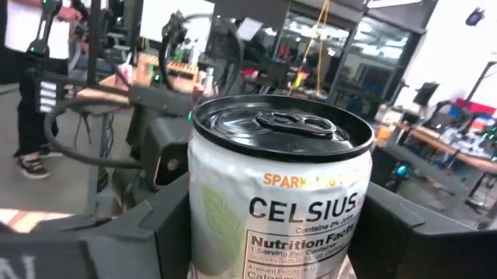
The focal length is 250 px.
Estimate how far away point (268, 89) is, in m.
3.923
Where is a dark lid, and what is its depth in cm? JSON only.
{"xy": [280, 128], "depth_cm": 7.1}
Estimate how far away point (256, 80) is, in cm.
391.8
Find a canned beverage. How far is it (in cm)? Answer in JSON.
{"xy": [280, 157], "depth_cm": 5.8}
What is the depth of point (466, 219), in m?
2.783
